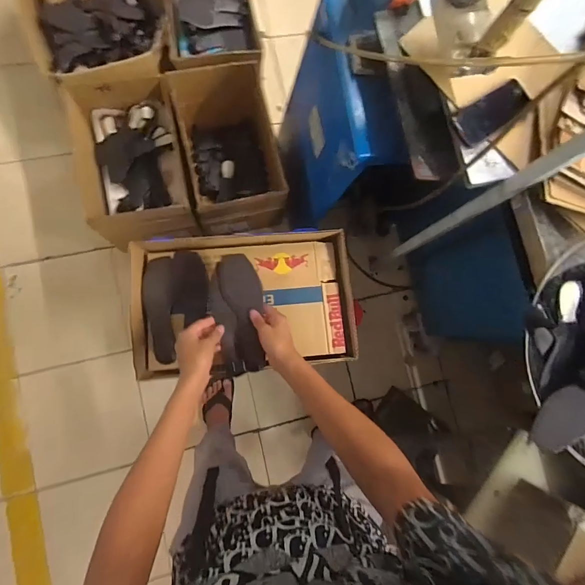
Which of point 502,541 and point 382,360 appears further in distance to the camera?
point 382,360

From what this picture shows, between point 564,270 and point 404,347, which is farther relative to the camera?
point 404,347

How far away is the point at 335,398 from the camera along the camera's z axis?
1.780ft

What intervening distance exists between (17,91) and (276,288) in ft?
4.981

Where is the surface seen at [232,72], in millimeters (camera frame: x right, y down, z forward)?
(-201, -740, 1222)

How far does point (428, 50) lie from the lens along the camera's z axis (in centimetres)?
67.1

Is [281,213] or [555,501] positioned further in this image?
[281,213]

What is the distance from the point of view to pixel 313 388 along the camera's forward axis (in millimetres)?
556

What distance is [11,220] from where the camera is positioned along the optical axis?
1.366 meters

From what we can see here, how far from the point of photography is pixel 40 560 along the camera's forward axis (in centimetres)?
118.2

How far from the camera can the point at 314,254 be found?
832 mm

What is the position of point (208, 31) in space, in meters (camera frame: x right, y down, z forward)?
(-0.289, -0.895, 1.245)

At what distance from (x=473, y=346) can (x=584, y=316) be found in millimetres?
905

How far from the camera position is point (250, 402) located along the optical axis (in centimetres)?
137.2

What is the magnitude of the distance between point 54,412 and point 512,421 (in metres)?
1.650

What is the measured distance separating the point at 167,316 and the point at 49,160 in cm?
107.1

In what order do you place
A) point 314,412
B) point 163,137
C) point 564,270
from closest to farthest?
point 314,412, point 564,270, point 163,137

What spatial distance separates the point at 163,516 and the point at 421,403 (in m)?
1.239

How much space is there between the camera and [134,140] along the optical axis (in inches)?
49.88

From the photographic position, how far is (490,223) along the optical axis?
121.0cm

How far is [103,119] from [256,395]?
1.119 metres

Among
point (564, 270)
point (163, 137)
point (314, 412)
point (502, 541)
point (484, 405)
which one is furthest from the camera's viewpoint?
point (484, 405)

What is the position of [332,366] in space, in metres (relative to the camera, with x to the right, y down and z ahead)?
(0.152, 0.283, 1.390)
